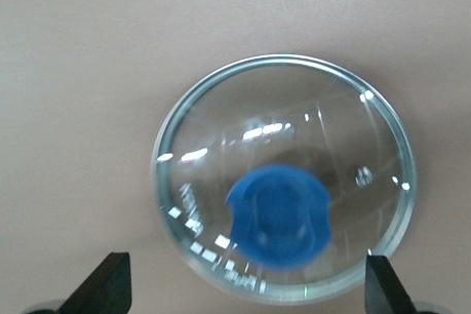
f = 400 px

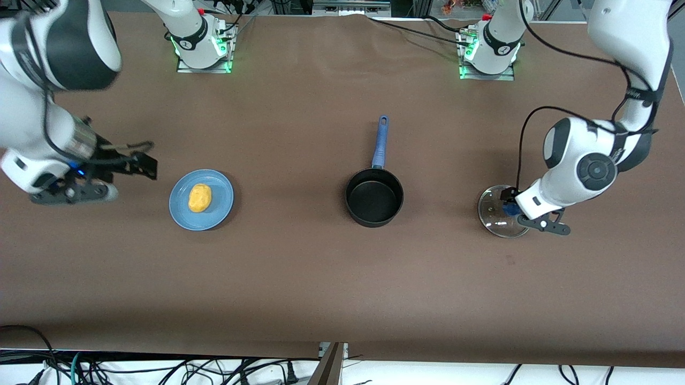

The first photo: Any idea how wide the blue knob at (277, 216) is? Best guess: 5.2 cm.
